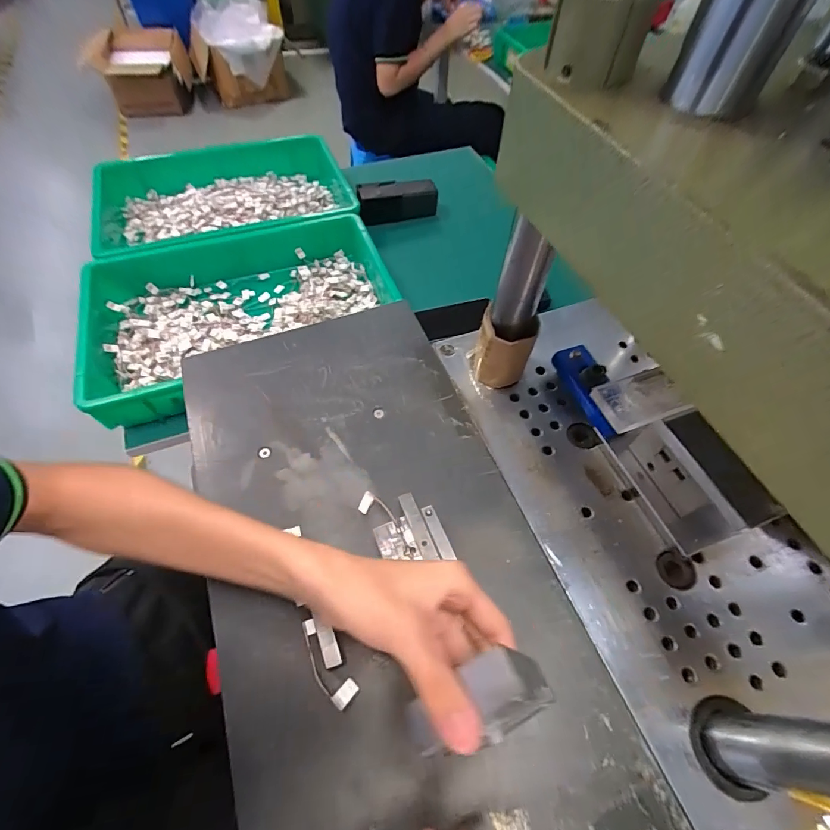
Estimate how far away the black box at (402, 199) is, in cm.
82.8
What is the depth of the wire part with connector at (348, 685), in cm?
34.4
